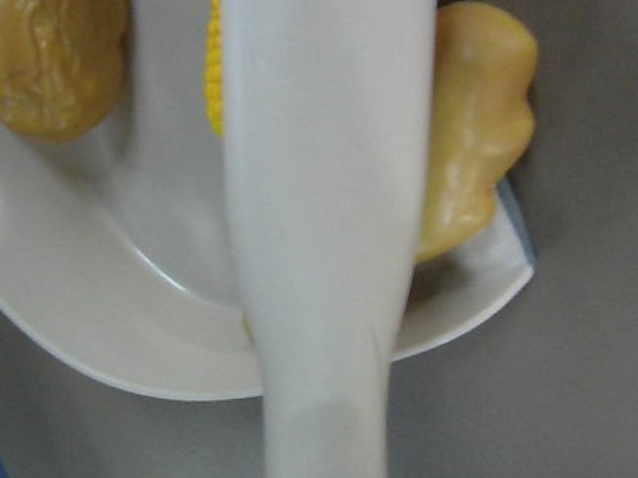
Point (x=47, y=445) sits 36 centimeters from the camera.
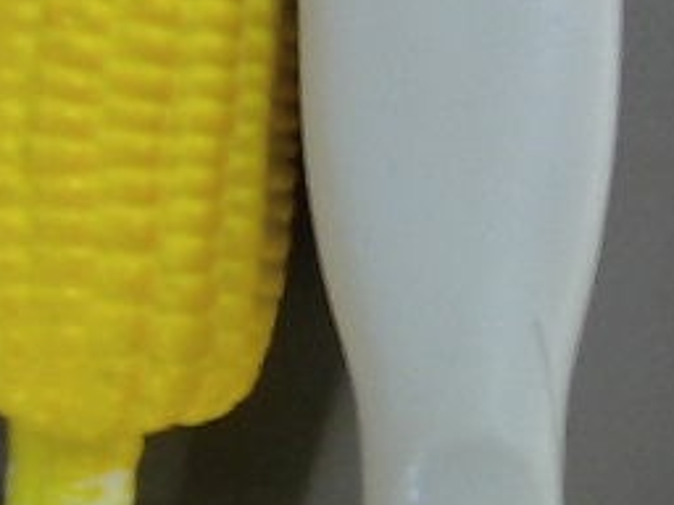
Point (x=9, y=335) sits 15 centimeters from the camera.
